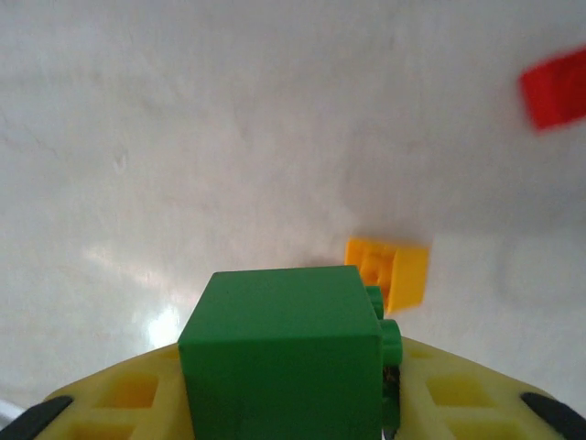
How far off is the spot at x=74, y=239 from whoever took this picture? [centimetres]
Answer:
20.7 cm.
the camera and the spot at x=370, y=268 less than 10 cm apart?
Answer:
No.
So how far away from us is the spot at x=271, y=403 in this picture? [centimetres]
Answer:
6.9 cm.
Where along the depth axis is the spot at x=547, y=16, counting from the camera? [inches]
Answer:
7.1 in.
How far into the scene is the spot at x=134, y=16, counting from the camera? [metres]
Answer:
0.193 m.
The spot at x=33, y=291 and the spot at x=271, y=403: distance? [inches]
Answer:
8.1 in.
